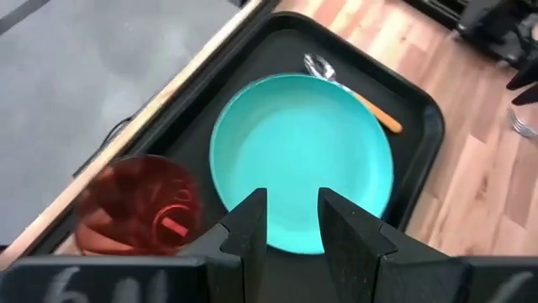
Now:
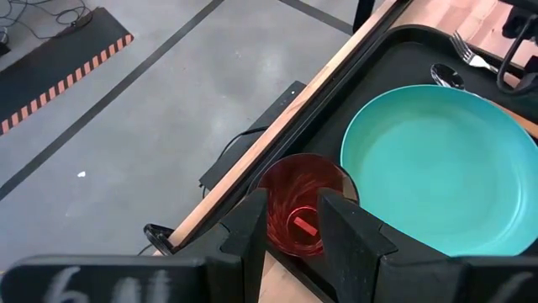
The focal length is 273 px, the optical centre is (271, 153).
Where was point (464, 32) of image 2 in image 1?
[337, 25]
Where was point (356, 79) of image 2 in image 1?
[234, 65]
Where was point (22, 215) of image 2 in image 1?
out of view
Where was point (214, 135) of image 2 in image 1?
[104, 120]
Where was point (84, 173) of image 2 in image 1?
out of view
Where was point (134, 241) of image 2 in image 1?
out of view
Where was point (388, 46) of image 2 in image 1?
[268, 32]
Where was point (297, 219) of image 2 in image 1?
[165, 219]
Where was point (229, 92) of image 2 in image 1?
[121, 69]
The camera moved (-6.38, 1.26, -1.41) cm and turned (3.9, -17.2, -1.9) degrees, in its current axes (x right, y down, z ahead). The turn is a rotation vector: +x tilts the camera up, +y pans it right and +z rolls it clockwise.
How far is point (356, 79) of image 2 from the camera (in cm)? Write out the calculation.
Match in image 1: (234, 65)
Lens distortion: small
Corrected for the turn = (234, 65) rotated by (-3.9, 17.2, 1.9) degrees = (319, 85)
Parallax in x = 319 - 356 = -37 px
Pixels from centre = 319 - 271 = 48 px
Depth = (focal length * move right - pixels from centre * move ahead) / parallax = (273 * (-6.38) - 48 * (-1.41)) / (-37) = (-1741.74 - (-67.68)) / (-37) = -1674.06 / (-37) = 45.2 cm
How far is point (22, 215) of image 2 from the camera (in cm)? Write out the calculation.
Match in image 1: out of view, so can't triangulate
Depth by eye ≈ 139.8 cm
